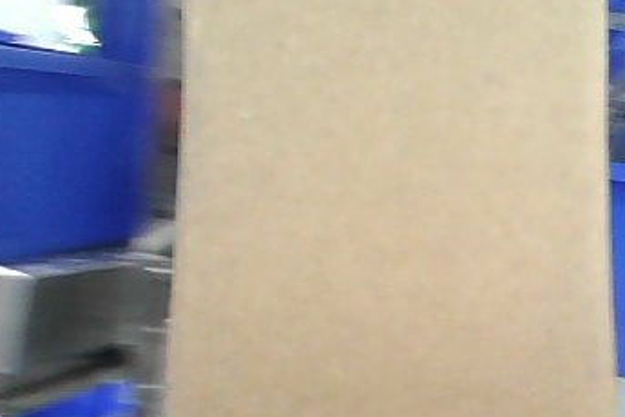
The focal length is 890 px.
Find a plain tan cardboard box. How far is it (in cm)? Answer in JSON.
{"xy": [388, 211], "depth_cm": 8.6}
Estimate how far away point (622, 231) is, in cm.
67.3
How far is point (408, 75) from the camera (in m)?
0.088
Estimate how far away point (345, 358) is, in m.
0.086
